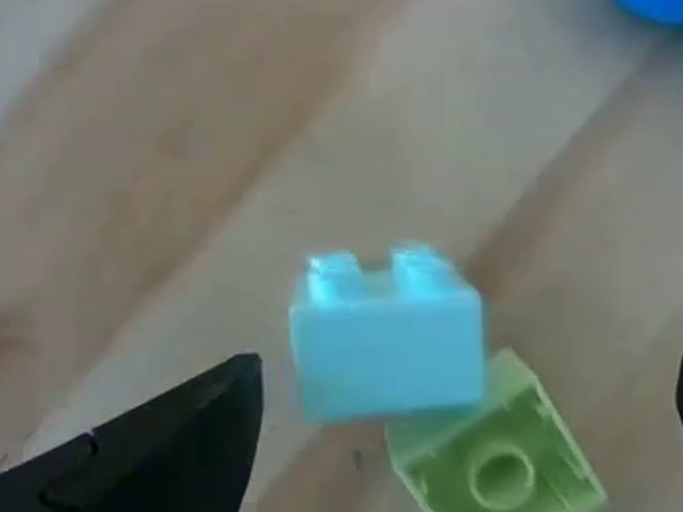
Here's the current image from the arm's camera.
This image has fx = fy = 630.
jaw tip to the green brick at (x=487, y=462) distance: 2cm
